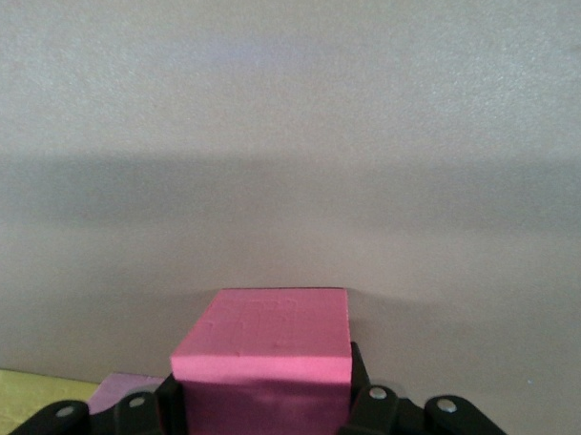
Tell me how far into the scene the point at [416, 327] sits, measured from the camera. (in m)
0.175 meters
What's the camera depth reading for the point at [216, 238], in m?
0.173 meters
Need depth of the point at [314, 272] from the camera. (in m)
0.173 meters
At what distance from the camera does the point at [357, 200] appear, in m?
0.164 meters
